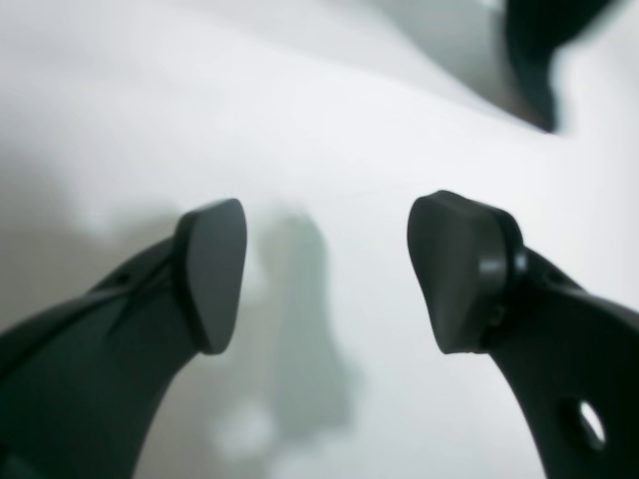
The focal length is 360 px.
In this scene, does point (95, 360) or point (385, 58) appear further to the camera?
point (385, 58)

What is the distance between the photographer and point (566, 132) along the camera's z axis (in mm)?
239

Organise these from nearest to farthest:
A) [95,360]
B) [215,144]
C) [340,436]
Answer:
[95,360]
[340,436]
[215,144]

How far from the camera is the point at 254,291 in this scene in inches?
6.98

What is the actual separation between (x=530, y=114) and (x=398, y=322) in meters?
0.18

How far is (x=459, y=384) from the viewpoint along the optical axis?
0.17 m

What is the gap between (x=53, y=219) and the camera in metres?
0.18

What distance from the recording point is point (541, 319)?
0.230ft

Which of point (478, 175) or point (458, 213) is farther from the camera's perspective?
point (478, 175)

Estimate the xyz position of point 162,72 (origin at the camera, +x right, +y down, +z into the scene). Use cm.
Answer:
(-9.4, -10.1, 22.6)

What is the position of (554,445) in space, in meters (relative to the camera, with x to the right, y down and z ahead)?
(0.047, 0.041, 0.067)

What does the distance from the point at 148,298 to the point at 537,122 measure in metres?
0.26

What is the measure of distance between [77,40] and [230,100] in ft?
0.32

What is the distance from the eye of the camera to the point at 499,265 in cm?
7.2

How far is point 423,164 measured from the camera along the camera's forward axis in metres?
0.22

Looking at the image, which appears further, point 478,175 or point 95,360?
point 478,175

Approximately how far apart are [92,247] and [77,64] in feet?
0.39

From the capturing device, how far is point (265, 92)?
0.753 feet

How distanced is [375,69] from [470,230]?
8.23 inches

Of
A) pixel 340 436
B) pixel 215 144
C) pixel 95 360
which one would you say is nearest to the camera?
pixel 95 360

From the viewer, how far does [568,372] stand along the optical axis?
0.210ft

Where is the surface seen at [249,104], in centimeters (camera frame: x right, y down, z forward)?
(-4.1, -8.2, 22.4)

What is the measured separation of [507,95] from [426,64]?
0.203 ft
